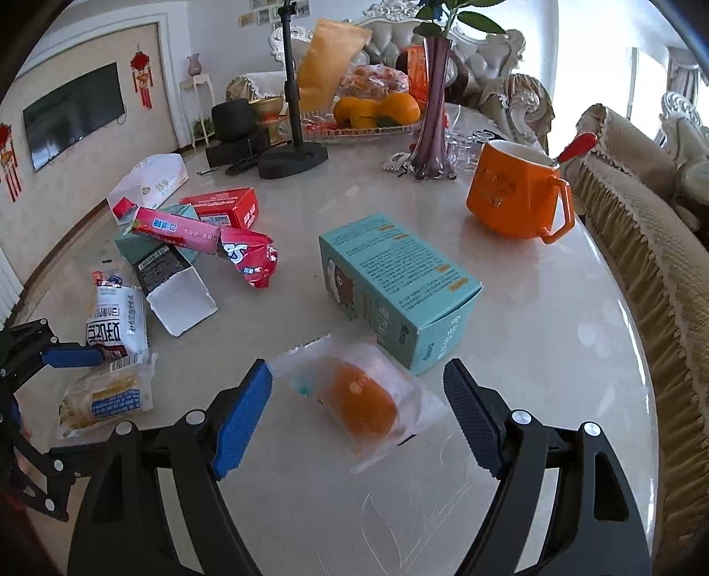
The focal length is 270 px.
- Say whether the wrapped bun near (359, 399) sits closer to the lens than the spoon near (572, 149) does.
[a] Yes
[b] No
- a
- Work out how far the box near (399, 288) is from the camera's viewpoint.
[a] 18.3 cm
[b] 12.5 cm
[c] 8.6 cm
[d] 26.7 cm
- b
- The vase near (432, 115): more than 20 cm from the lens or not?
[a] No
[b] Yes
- b
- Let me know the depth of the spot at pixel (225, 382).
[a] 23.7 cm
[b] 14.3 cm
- b
